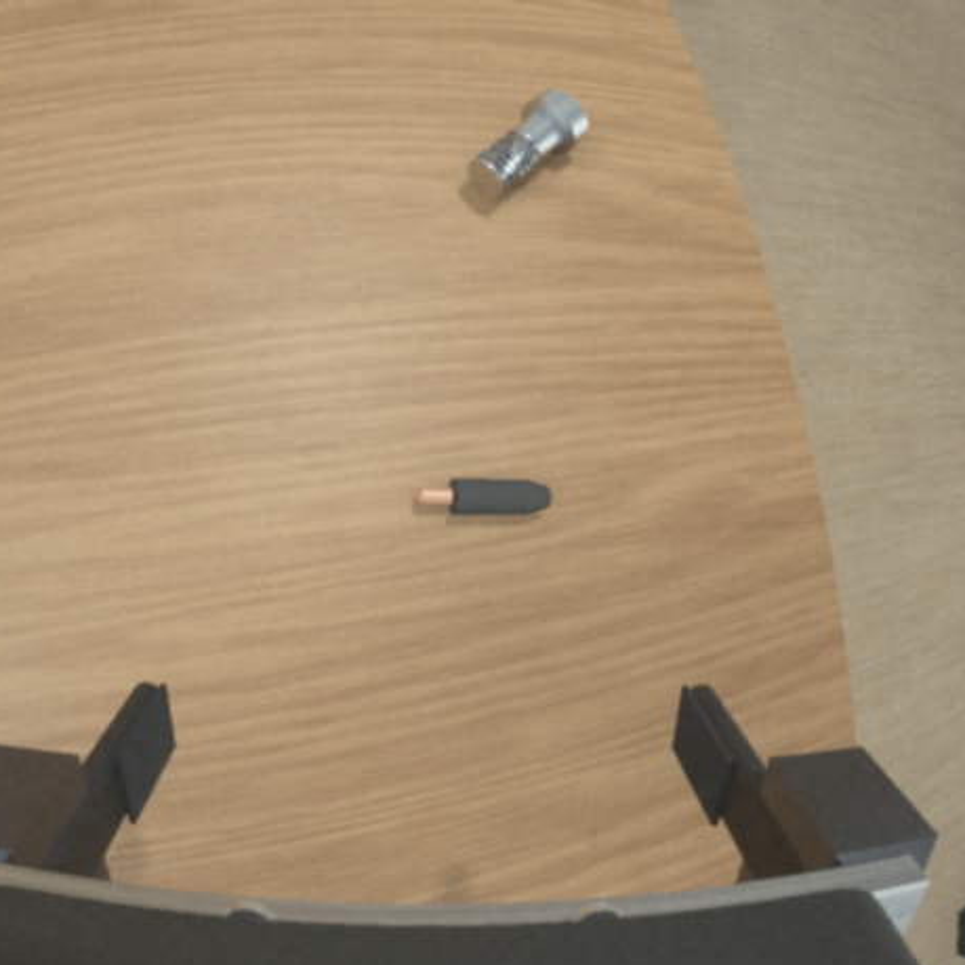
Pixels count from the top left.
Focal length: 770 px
The forward distance from the fingertips along the approach axis to the plug is 117mm.
Measured along the approach axis, the fingertips are short of the bolt by 164mm.
Aiming the end effector at the surface at (53,366) requires, in the camera image, a move up.
Counting only the direction the gripper points, the surface at (53,366) is ahead of the jaw tips by 109mm.
Measured left/right from the fingertips, the plug sits 20mm to the right.
The gripper-frame move from the fingertips to the surface at (230,373) is 61mm to the left, 49mm up and 123mm forward.
Relative to the end effector, the bolt falls on the right.
